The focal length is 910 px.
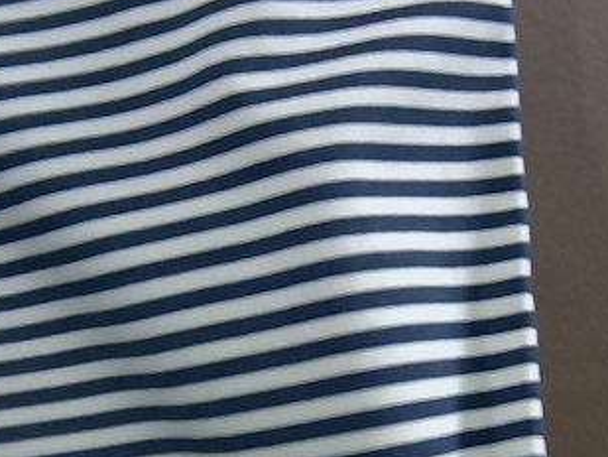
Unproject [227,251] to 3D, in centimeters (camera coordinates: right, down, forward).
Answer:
(-1.4, 0.4, 17.2)

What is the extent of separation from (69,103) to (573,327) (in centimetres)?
10.9

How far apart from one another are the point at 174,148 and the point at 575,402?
93 mm

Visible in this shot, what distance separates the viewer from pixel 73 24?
19.3 centimetres

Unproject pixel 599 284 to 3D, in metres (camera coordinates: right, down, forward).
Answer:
(0.058, 0.011, 0.175)

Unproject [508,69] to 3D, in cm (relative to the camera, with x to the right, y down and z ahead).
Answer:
(3.9, -3.0, 17.3)

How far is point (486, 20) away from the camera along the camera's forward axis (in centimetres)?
17.4

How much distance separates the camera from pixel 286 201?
0.170 metres

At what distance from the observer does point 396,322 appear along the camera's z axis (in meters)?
0.163

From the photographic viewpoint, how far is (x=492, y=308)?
0.167 metres

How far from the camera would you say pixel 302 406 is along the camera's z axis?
0.537ft

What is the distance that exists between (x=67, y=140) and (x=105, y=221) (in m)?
0.018

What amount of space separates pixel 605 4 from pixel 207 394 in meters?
0.107

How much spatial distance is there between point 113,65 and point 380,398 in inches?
3.36

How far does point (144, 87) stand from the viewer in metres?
0.185

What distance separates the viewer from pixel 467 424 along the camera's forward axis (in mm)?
163

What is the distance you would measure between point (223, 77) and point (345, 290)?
0.159ft

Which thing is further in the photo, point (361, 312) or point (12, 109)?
point (12, 109)

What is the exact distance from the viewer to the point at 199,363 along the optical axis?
0.559 feet
